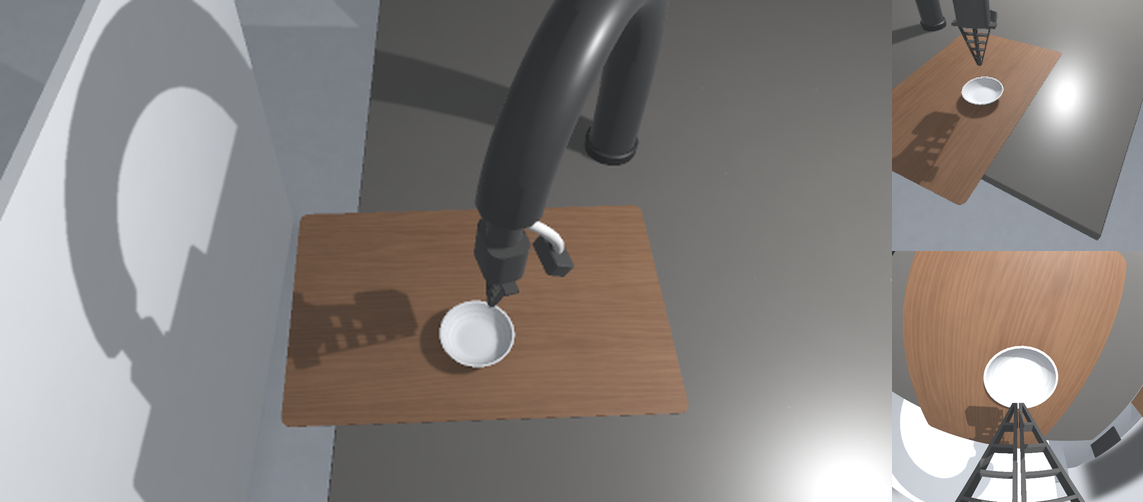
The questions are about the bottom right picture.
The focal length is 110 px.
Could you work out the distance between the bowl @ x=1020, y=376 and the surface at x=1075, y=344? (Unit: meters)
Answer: 0.097 m
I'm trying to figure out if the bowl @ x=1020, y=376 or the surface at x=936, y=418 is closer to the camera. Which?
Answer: The bowl @ x=1020, y=376
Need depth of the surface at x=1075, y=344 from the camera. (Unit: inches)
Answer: 6.0 in
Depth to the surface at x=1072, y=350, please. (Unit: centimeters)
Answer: 15.7 cm
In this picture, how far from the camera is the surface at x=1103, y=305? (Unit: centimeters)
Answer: 11.5 cm
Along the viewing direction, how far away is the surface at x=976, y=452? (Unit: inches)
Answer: 18.0 in
